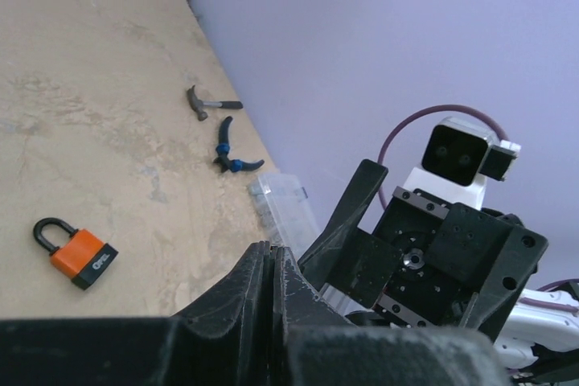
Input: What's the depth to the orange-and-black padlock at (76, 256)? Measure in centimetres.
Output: Roughly 31.6 centimetres from the viewpoint.
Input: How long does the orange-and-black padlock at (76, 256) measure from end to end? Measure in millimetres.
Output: That's around 74 millimetres.
